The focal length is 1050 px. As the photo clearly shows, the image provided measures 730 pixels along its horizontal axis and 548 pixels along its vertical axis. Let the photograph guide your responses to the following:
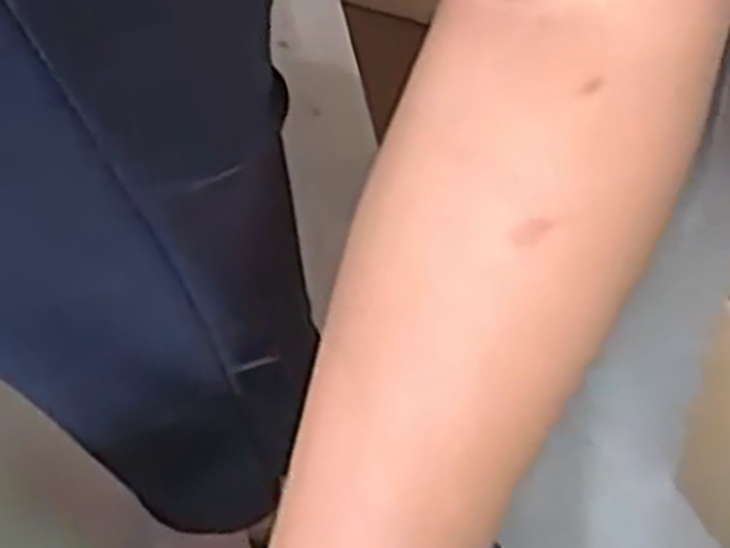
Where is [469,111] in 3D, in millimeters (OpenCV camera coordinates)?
(25, -38, 248)

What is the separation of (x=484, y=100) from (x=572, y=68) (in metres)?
0.022

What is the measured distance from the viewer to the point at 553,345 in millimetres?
256

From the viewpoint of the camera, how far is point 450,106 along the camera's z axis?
253 millimetres

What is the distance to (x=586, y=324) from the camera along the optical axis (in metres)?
0.256

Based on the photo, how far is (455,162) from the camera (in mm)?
251

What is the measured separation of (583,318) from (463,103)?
0.060 m

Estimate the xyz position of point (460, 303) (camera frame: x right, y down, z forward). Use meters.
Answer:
(0.023, 0.007, 0.250)

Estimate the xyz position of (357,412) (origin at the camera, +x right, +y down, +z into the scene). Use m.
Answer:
(-0.001, 0.034, 0.266)

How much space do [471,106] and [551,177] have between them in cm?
2.5

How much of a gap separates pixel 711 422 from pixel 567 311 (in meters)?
0.222

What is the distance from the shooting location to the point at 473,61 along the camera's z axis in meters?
0.248

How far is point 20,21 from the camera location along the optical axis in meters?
0.181

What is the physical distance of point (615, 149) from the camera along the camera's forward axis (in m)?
0.241

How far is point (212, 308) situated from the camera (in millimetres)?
288

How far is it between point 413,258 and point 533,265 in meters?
0.031

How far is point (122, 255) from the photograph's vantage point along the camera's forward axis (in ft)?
0.797
